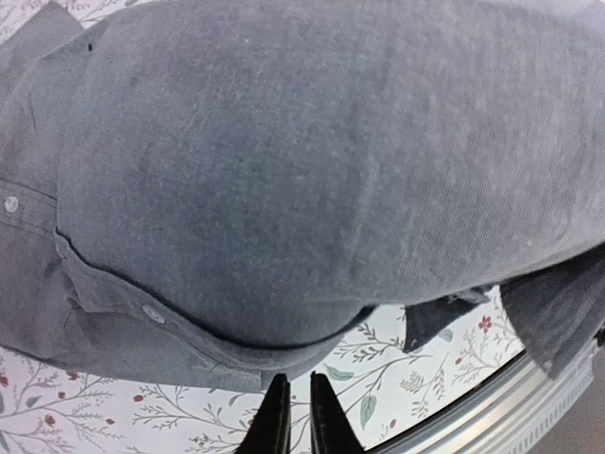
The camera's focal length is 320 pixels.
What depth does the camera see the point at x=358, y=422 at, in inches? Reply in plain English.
The point at x=358, y=422 is at a depth of 9.3 in.
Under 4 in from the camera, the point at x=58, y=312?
No
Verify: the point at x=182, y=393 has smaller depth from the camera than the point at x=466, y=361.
Yes
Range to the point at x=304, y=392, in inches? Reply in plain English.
The point at x=304, y=392 appears at a camera distance of 9.2 in.
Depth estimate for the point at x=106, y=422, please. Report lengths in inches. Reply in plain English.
The camera sees the point at x=106, y=422 at a depth of 7.6 in.
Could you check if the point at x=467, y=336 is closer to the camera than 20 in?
Yes
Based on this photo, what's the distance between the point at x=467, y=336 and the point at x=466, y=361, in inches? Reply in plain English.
The distance from the point at x=467, y=336 to the point at x=466, y=361 is 1.0 in.
